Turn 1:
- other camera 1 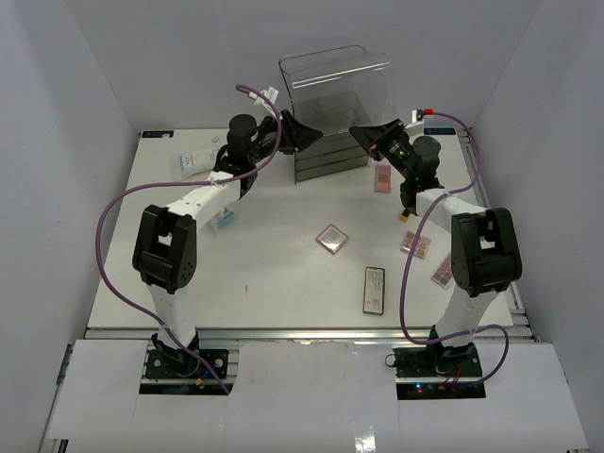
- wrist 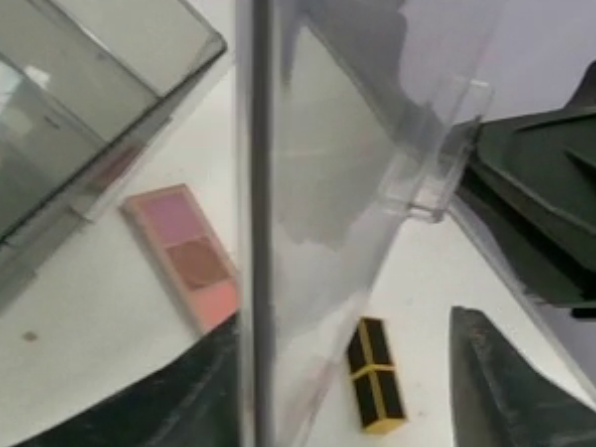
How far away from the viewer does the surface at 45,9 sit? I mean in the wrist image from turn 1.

Close to 36.1 cm.

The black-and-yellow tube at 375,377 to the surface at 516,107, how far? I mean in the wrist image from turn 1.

Roughly 31.5 cm.

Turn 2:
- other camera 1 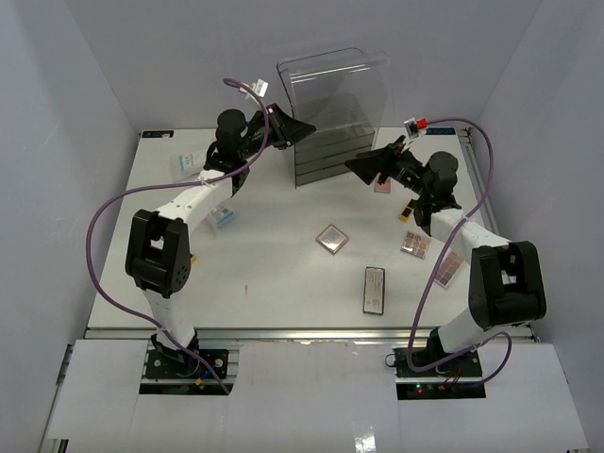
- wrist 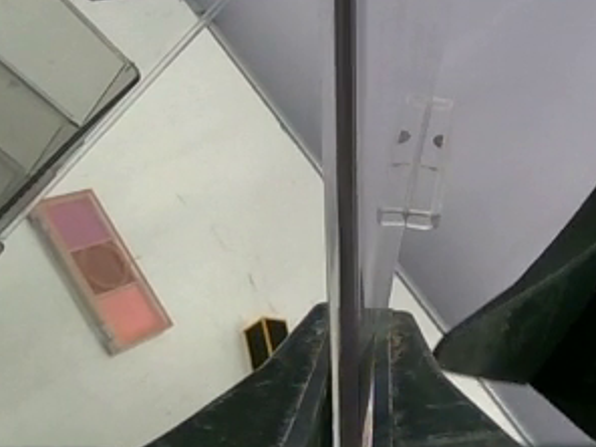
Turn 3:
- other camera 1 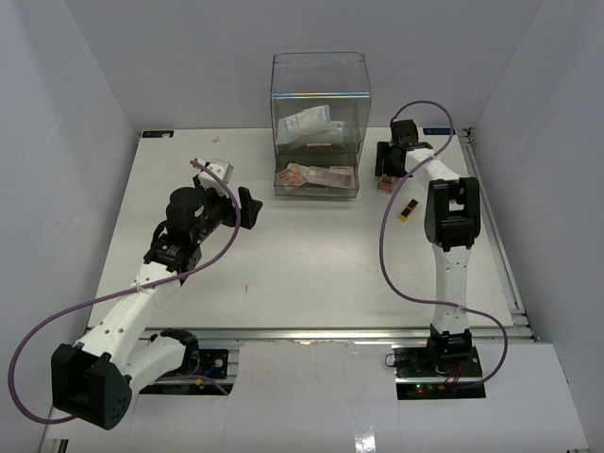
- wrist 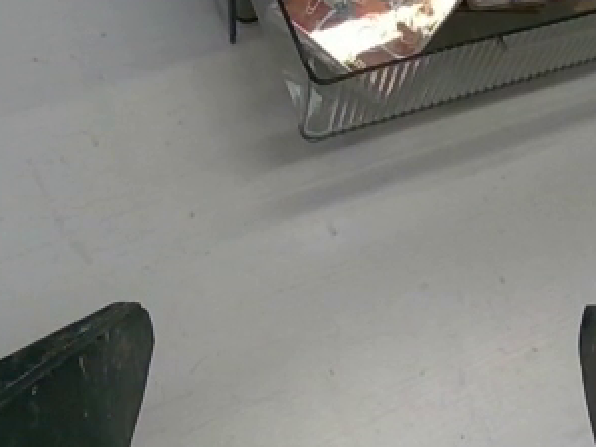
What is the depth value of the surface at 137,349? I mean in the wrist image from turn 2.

About 49.9 cm.

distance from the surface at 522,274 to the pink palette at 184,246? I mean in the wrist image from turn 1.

~27.8 cm

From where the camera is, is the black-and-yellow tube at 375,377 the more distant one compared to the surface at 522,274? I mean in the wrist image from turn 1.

Yes

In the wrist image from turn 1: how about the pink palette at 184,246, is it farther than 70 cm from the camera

No

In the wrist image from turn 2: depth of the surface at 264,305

59.5 cm from the camera.

